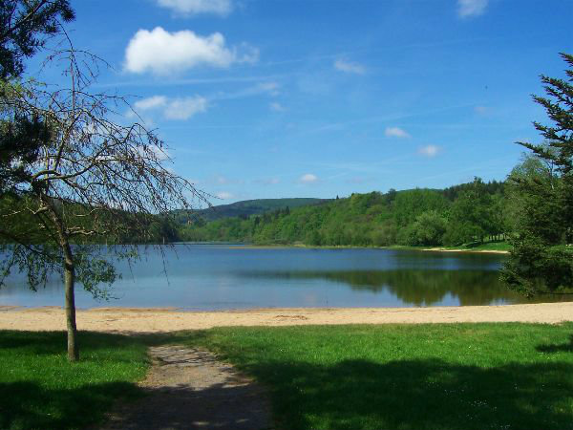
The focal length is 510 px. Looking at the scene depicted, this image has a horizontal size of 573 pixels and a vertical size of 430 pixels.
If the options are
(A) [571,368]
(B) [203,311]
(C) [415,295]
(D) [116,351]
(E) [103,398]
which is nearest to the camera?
(E) [103,398]

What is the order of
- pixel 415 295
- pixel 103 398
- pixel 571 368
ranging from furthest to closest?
pixel 415 295 → pixel 571 368 → pixel 103 398

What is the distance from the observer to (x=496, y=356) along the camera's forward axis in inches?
382

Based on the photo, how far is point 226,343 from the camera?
41.9 feet

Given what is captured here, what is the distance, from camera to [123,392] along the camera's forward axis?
25.1 ft

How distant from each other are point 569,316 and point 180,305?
20.7 meters

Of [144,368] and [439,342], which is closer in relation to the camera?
[144,368]

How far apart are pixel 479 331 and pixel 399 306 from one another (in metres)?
16.2

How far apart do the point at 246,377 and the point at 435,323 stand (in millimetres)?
10049

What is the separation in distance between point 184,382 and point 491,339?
7443mm

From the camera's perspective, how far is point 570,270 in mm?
9516

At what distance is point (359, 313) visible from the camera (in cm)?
2370

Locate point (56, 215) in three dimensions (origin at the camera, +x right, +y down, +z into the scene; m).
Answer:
(-3.70, 0.01, 8.23)

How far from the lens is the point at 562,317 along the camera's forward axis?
1852 centimetres

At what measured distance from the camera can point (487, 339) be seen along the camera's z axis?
39.8 ft

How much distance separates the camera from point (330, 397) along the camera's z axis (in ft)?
22.8

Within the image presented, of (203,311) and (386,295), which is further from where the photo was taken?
(386,295)

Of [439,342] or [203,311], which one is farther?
[203,311]

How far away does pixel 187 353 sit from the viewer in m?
12.1

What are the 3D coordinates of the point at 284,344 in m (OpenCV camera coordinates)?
(-0.06, 3.10, 12.25)

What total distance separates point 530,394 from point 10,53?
8353 millimetres

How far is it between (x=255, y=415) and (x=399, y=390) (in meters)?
2.11

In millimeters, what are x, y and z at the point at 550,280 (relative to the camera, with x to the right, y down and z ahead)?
(5057, 1253, 9797)
